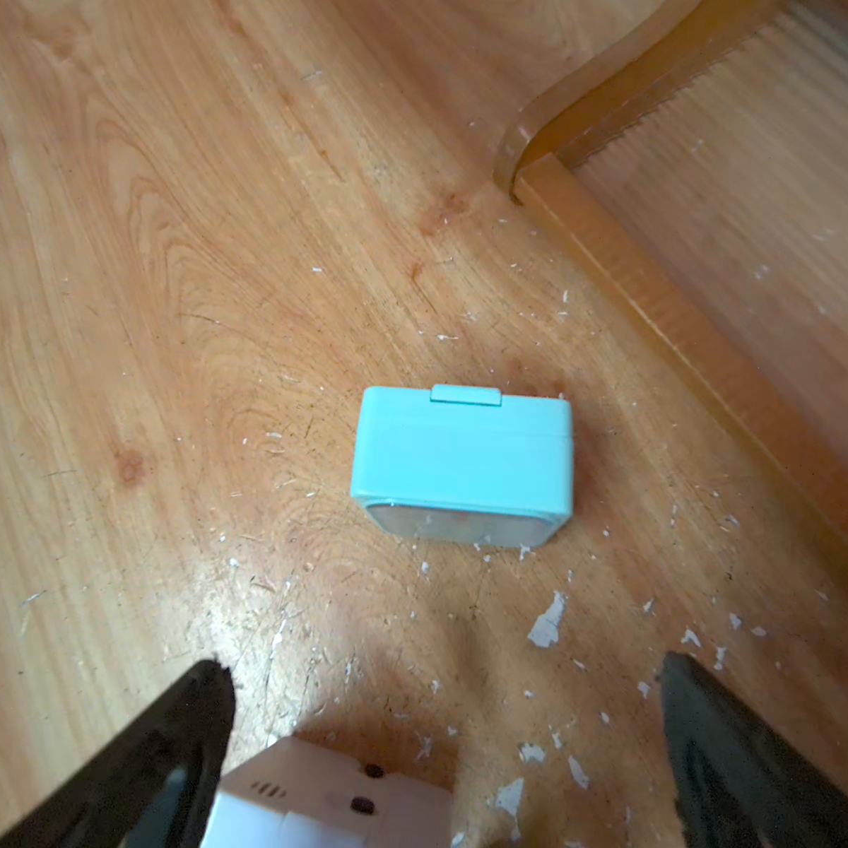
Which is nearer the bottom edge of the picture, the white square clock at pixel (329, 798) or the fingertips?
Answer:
The white square clock at pixel (329, 798) is closer to the bottom edge than the fingertips.
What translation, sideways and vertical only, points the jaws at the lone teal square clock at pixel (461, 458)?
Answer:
Translate 0.4 cm right and 2.1 cm up.
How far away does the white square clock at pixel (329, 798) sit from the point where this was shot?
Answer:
Approximately 12.5 cm.
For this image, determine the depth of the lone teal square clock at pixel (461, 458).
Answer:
About 12.7 cm from the camera.
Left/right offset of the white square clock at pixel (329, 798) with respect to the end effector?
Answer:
For the white square clock at pixel (329, 798): 3.0 cm left.
